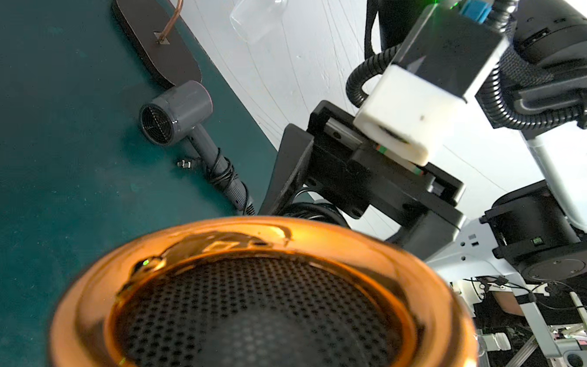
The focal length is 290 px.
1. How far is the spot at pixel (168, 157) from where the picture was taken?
474mm
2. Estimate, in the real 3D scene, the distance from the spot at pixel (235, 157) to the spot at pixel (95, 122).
272mm
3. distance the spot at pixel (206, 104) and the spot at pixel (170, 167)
118mm
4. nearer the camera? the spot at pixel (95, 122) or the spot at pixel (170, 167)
the spot at pixel (95, 122)
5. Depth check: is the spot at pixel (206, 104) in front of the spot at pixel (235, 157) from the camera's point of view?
yes
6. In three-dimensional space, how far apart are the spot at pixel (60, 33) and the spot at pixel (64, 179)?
230mm
